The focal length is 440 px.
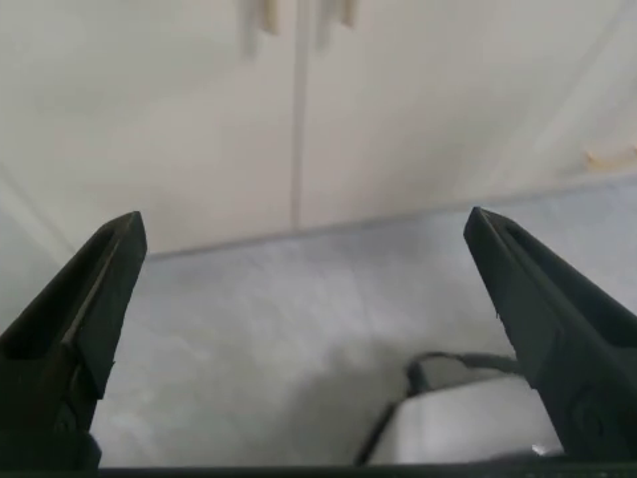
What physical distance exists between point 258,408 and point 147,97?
56.3cm

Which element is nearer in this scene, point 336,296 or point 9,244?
point 9,244

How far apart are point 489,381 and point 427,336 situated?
10.13 inches

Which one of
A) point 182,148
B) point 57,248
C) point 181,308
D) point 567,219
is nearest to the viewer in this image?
point 182,148

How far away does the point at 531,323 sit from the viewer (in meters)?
0.12

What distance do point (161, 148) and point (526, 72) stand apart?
19.92 inches

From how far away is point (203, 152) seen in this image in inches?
22.88

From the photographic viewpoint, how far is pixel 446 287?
0.93 metres

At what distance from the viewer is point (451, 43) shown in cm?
53.9

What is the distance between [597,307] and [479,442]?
1.783 feet

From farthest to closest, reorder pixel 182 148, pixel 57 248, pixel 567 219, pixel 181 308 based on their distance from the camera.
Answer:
pixel 567 219 > pixel 181 308 > pixel 57 248 > pixel 182 148

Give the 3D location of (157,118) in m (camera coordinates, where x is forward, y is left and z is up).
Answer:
(0.512, 0.198, 0.147)

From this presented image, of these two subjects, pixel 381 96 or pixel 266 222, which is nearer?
pixel 381 96

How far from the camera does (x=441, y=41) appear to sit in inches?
21.04

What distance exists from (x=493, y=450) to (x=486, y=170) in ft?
1.55

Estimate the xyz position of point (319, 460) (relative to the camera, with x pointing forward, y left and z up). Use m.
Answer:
(0.745, 0.001, -0.385)

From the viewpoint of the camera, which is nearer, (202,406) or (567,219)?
(202,406)

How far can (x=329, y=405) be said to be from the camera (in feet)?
2.58

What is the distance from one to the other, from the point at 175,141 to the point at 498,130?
504 millimetres

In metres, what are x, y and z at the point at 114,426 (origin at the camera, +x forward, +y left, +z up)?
(0.748, 0.374, -0.345)

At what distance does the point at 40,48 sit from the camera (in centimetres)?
40.1

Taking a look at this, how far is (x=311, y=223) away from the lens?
0.82 metres

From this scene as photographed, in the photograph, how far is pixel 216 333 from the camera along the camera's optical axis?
83.6cm
